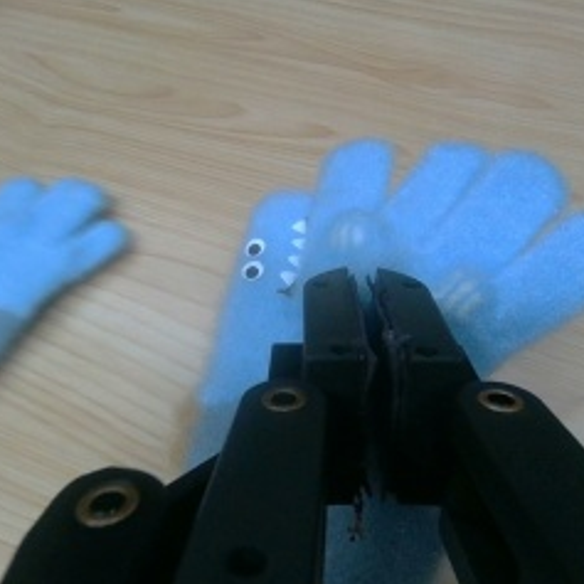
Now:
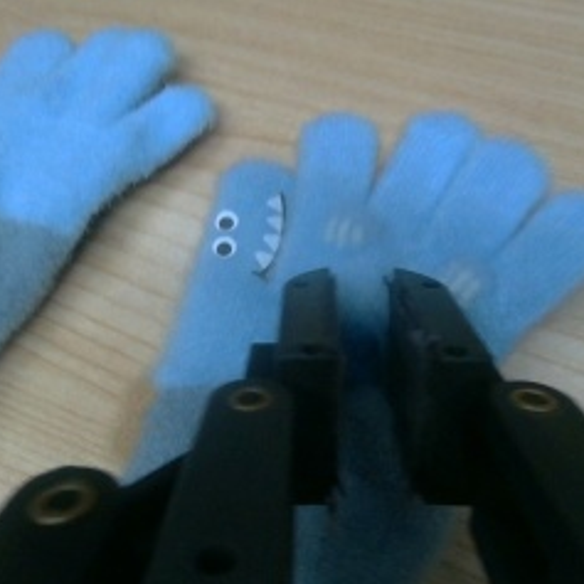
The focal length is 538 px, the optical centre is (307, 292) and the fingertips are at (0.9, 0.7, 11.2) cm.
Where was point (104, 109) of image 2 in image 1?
[54, 235]
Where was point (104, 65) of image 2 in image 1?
[58, 204]
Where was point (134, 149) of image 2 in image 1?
[70, 262]
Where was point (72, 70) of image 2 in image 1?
[37, 206]
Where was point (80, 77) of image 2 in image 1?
[41, 212]
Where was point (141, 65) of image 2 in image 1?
[82, 206]
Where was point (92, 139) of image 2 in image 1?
[43, 255]
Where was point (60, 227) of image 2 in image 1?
[16, 311]
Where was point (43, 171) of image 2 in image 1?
[8, 274]
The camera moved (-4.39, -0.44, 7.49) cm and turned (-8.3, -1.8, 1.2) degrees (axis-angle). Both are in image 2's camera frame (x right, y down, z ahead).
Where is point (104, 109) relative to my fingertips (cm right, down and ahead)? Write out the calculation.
Match in image 1: (54, 235)
Lens distortion: small
Without the rotation = (54, 235) rotated by (8.3, 1.8, -1.2) degrees = (66, 161)
Parallax in y = 161 − 109 = 52 px
Pixels from centre = 161 − 292 = -131 px
Depth = (focal length × move down − pixels from centre × move ahead) / parallax = (538 × (-0.44) − (-131) × 7.49) / 52 = (-236.72 − (-981.19)) / 52 = 744.47 / 52 = 14.3 cm
Right of the camera = (x − centre x) × depth / focal length = (104 − 307) × 14.3 / 538 = -5.4 cm
Down from the camera = (y − centre y) × depth / focal length = (109 − 292) × 14.3 / 538 = -4.9 cm
Offset = (right, down, depth) − fingertips = (-5.4, -4.9, 14.3) − (0.9, 0.7, 11.2) = (-6.3, -5.6, 3.1) cm
Is that point where the fingertips would close? no
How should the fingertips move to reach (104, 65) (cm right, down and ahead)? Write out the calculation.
Match in image 1: (58, 204)
Lens distortion: small
Without the rotation = (58, 204) rotated by (8.3, 1.8, -1.2) degrees = (68, 129)
Parallax in y = 129 − 65 = 64 px
Pixels from centre = 129 − 292 = -163 px
Depth = (focal length × move down − pixels from centre × move ahead) / parallax = (538 × (-0.44) − (-163) × 7.49) / 64 = (-236.72 − (-1220.87)) / 64 = 984.15 / 64 = 15.4 cm
Right of the camera = (x − centre x) × depth / focal length = (104 − 307) × 15.4 / 538 = -5.8 cm
Down from the camera = (y − centre y) × depth / focal length = (65 − 292) × 15.4 / 538 = -6.5 cm
Offset = (right, down, depth) − fingertips = (-5.8, -6.5, 15.4) − (0.9, 0.7, 11.2) = (-6.7, -7.2, 4.2) cm
Is that point where the fingertips would close? no
